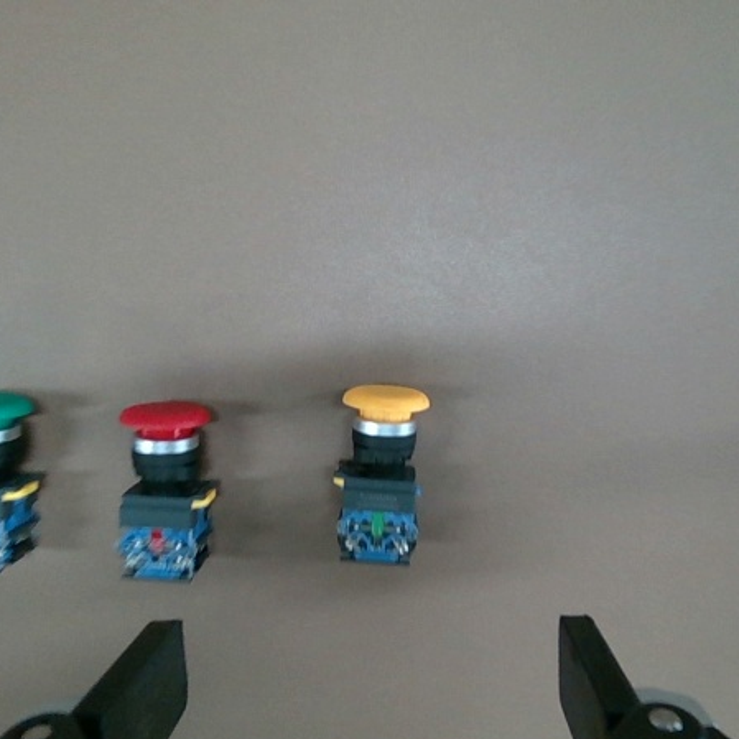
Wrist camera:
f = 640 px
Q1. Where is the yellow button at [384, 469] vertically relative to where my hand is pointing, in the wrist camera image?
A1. Up 10mm.

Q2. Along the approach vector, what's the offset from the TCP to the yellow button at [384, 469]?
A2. 136mm.

